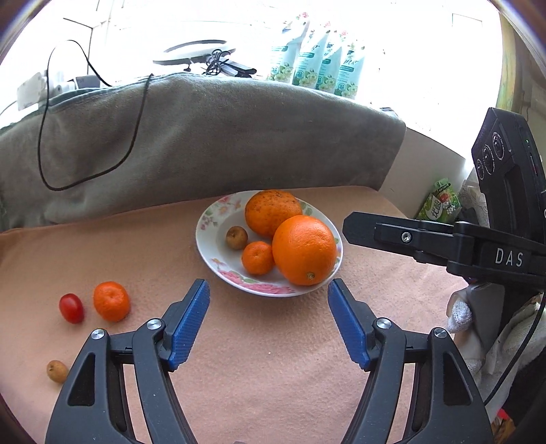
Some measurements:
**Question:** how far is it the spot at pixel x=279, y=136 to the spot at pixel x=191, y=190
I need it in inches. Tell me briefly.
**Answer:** I'd say 5.7 inches.

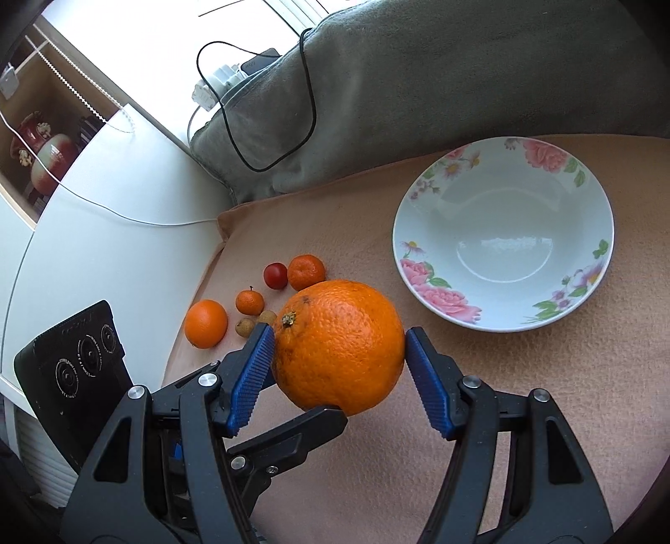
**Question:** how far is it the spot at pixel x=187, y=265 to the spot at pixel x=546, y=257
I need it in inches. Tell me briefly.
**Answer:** I'd say 21.6 inches.

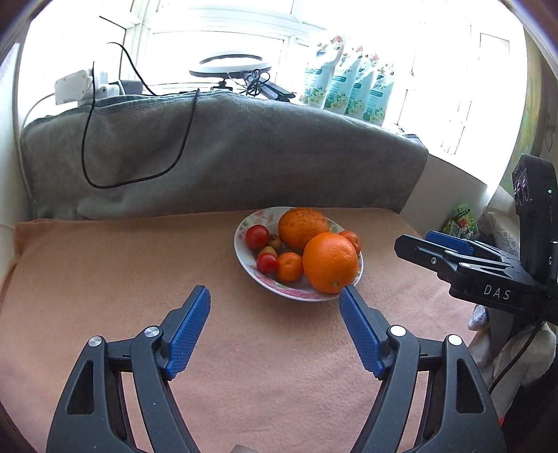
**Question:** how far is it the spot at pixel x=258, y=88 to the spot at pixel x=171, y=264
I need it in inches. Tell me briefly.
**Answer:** I'd say 12.8 inches.

